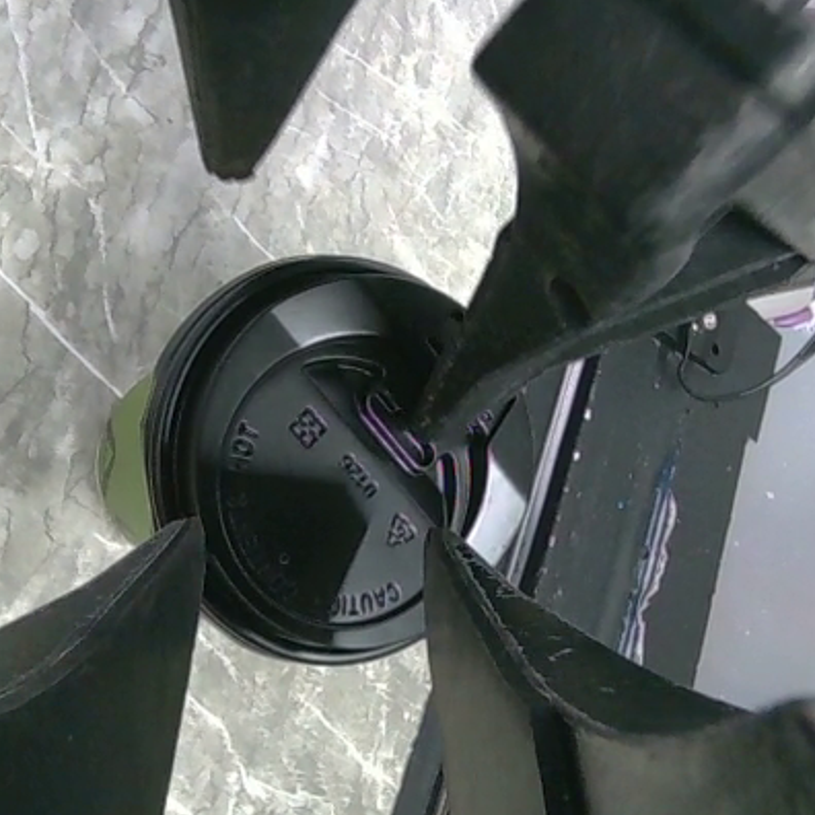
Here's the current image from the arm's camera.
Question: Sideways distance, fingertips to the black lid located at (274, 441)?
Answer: Left by 0.8 cm.

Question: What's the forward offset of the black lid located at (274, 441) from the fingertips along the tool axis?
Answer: 2.1 cm.

